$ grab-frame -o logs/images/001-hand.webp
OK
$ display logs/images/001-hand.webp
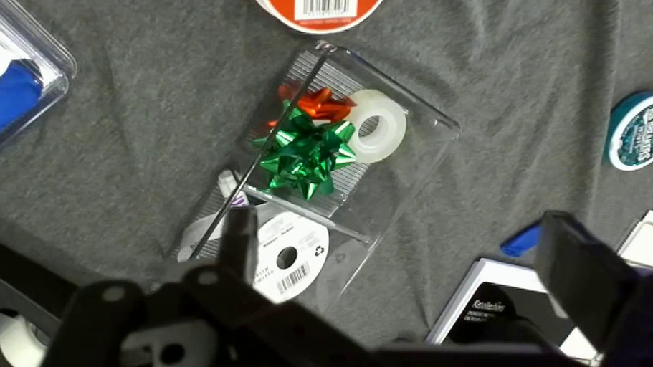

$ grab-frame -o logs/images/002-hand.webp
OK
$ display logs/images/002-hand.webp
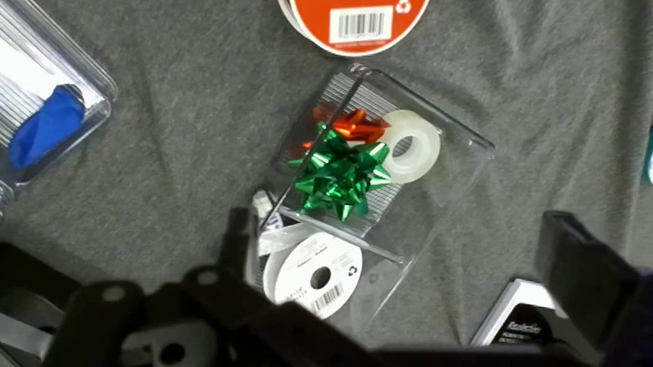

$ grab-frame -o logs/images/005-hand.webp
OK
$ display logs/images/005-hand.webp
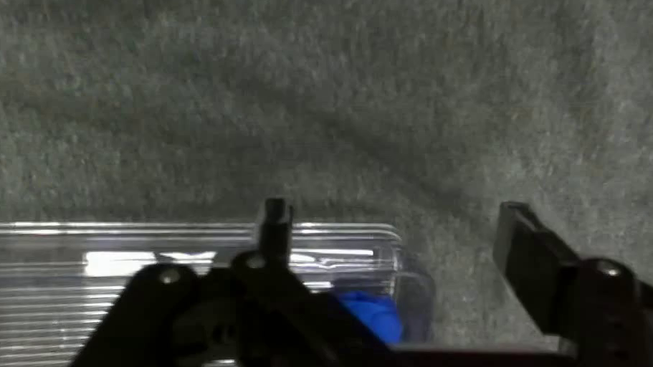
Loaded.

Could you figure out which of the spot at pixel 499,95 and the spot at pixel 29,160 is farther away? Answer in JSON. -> {"result": "spot at pixel 499,95"}
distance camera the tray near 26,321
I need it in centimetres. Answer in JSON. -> {"result_cm": 17.7}
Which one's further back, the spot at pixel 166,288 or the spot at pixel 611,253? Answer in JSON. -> {"result": "spot at pixel 611,253"}
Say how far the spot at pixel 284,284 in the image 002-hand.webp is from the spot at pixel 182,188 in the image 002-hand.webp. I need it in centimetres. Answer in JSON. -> {"result_cm": 10.7}
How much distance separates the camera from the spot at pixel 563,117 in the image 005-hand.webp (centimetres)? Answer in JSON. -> {"result_cm": 19.2}
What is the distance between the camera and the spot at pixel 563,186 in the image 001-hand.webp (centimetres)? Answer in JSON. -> {"result_cm": 51.5}
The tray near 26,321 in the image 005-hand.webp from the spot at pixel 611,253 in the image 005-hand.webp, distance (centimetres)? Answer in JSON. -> {"result_cm": 22.3}
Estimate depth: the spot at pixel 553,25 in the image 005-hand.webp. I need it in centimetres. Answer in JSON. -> {"result_cm": 17.9}
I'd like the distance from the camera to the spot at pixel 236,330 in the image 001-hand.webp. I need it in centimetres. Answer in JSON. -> {"result_cm": 9.5}
